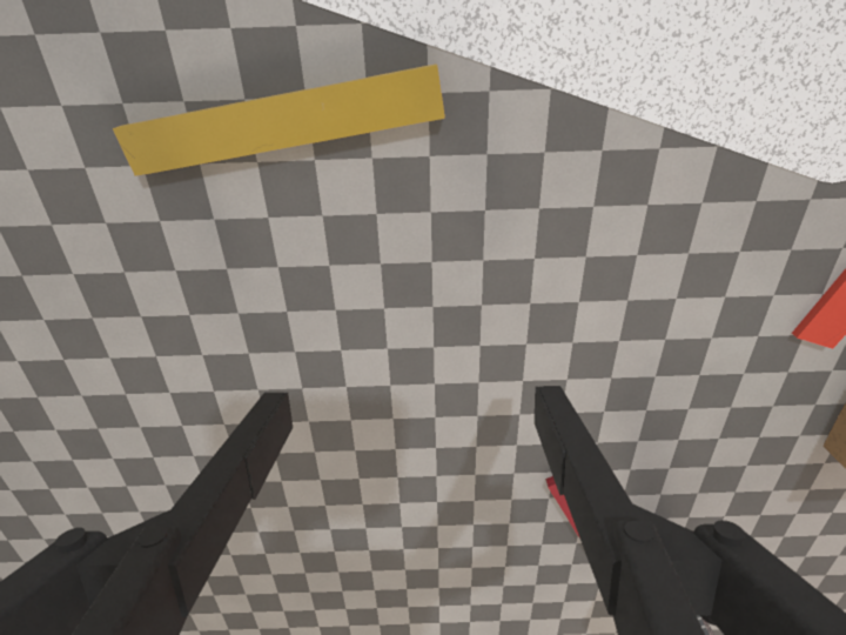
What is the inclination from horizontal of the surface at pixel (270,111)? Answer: ~0°
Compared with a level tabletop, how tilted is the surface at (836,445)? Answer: ~90°
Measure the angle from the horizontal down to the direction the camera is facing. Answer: ~59°
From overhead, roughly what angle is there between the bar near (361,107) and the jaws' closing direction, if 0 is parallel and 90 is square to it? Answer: ~7°
